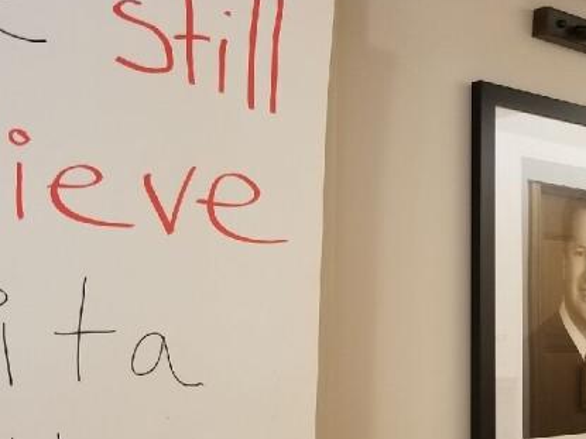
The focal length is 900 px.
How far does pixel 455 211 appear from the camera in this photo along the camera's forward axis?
1067 mm

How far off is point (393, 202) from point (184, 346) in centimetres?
41

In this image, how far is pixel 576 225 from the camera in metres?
1.16

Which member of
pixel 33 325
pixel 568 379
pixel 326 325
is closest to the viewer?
pixel 33 325

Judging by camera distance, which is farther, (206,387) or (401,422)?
(401,422)

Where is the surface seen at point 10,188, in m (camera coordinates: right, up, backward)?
(-0.18, 0.02, -0.62)

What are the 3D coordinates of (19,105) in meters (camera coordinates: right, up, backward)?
(-0.18, 0.08, -0.63)

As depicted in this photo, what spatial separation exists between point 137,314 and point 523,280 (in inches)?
23.2

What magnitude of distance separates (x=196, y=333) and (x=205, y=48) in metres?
0.21

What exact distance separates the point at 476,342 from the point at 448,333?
35 millimetres

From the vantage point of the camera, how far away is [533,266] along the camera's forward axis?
3.63 ft

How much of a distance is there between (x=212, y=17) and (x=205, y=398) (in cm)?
29

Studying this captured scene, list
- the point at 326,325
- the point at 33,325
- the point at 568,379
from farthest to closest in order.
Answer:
the point at 568,379 > the point at 326,325 > the point at 33,325

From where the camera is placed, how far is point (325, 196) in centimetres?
91

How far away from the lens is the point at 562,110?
1.15m

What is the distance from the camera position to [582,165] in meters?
1.17

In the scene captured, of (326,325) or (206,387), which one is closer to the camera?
(206,387)

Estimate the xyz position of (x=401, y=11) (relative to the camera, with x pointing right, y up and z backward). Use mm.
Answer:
(127, 241, -1043)

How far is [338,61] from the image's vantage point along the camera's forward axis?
3.21 ft

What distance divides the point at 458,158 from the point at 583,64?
28cm

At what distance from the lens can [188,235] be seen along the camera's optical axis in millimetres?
683

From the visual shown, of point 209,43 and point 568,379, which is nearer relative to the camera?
point 209,43

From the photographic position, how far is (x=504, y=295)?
1072mm
